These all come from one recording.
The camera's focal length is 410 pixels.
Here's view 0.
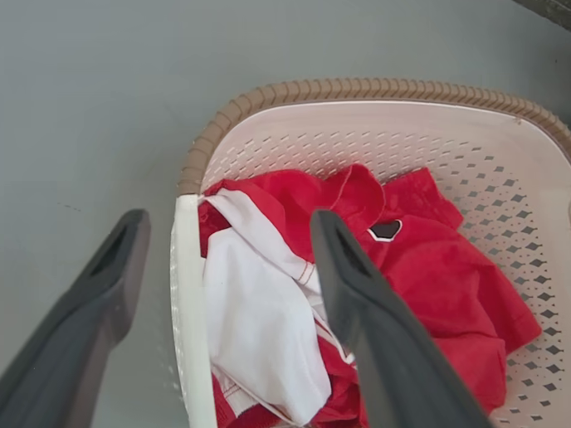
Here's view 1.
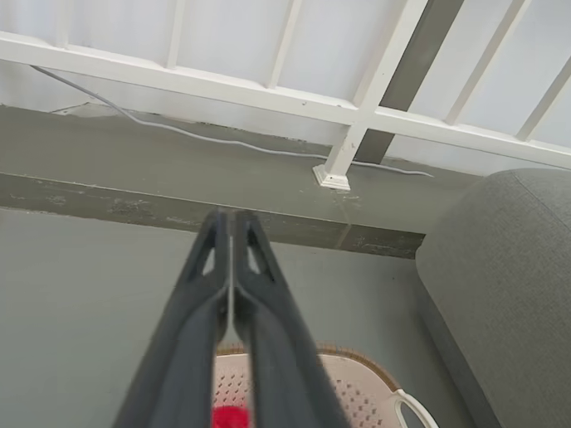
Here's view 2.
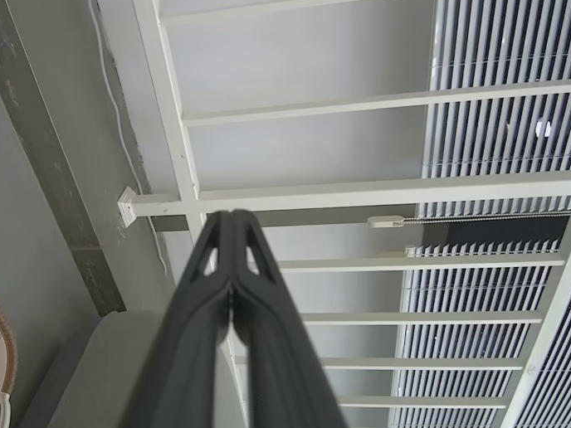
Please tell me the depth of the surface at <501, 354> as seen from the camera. approximately 1206mm
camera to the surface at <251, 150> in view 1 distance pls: approximately 941mm
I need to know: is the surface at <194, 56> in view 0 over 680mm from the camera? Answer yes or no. no
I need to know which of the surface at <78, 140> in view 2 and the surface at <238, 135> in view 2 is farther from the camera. the surface at <238, 135> in view 2
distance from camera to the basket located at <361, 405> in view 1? approximately 511mm
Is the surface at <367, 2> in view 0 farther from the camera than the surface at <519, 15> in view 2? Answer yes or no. no
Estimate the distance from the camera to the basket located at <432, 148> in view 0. approximately 313mm
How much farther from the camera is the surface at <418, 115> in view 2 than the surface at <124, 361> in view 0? 770mm
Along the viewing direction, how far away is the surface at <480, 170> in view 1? approximately 1235mm
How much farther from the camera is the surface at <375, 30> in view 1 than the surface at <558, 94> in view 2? 158mm
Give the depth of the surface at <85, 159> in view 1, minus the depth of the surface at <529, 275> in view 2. -350mm
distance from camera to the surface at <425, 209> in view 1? approximately 975mm
